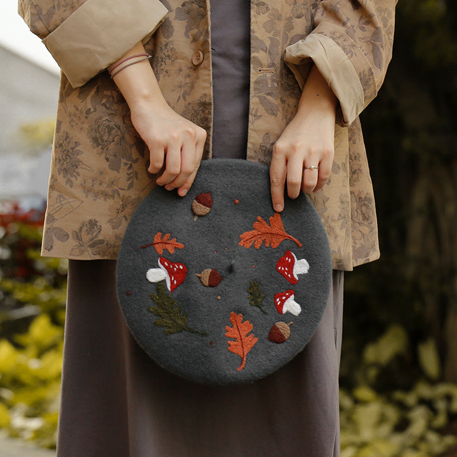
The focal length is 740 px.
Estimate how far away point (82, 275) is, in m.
1.042
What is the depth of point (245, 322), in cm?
90.9
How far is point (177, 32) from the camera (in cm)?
94.8
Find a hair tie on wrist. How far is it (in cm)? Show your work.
Location: (128, 64)
Edge pixels: (109, 72), (148, 54)
Apparent span = √((148 - 109)² + (72 - 54)²) = 43 px
True span ≈ 5.4 cm
Depth = focal length · true span / apparent span = 740 · 5.4 / 43 = 92.9 cm
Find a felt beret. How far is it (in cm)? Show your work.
Location: (223, 275)
Edge pixels: (185, 376), (264, 165)
Apparent span = √((264 - 185)² + (376 - 165)²) = 225 px
True span ≈ 27.8 cm
Depth = focal length · true span / apparent span = 740 · 27.8 / 225 = 91.4 cm
